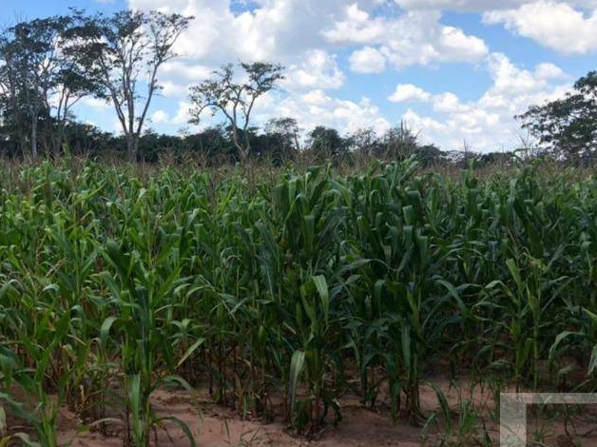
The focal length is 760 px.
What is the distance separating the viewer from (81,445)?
336 centimetres

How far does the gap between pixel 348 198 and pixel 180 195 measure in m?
1.60

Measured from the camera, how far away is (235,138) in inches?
229

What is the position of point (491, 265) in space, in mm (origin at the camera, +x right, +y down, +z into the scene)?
(1131, 251, 4559)

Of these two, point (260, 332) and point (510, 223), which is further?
point (510, 223)

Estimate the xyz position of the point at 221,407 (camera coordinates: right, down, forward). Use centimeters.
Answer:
(-40, 97, 395)

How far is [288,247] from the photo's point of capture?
12.0 feet

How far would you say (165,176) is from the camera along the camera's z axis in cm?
674

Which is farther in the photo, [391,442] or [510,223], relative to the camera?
[510,223]

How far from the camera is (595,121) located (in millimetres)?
26195

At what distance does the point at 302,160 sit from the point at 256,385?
2.01m

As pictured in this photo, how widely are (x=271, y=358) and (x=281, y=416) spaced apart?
300 millimetres

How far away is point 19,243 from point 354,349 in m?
1.97

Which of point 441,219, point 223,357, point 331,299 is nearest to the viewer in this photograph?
point 331,299

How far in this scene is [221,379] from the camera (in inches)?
155

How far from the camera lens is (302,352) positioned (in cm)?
342

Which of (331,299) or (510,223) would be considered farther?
(510,223)

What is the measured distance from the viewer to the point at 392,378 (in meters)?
3.65

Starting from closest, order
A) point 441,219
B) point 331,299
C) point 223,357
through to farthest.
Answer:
point 331,299 < point 223,357 < point 441,219

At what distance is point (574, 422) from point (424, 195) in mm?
1562

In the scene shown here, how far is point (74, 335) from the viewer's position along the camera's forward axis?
340cm

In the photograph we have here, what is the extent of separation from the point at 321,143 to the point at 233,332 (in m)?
3.06

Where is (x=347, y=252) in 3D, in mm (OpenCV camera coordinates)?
(248, 150, 3921)
